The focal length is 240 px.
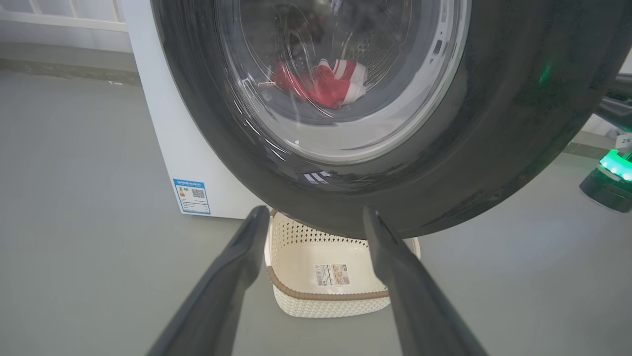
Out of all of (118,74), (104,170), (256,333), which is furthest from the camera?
(118,74)

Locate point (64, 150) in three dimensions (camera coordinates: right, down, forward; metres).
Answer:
(-0.814, -0.071, 0.746)

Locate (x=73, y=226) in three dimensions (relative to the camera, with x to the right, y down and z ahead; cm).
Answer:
(-58.2, 13.1, 55.6)

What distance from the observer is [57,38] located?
1.118 metres

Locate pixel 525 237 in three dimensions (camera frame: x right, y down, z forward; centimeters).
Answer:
(64.7, 20.1, 71.9)

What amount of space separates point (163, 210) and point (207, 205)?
0.458 feet

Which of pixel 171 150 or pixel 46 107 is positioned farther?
pixel 46 107

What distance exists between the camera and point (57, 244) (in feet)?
1.698

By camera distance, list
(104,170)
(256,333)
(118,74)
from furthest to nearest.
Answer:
(118,74)
(104,170)
(256,333)

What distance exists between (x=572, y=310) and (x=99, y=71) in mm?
1863

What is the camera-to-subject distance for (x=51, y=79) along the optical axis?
105.9 cm

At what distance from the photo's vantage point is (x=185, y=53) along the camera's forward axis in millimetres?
327

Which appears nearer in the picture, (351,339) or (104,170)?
(351,339)

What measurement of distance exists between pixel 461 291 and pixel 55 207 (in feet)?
3.384

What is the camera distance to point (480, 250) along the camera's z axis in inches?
25.95

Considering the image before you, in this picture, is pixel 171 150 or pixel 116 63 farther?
pixel 116 63

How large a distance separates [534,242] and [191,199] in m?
0.982

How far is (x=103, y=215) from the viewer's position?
0.591m

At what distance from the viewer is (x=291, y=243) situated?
1.946 ft

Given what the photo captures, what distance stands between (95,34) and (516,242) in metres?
1.924

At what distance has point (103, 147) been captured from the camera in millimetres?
777

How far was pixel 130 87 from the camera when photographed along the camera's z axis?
108.9 centimetres

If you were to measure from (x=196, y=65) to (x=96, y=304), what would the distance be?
491mm
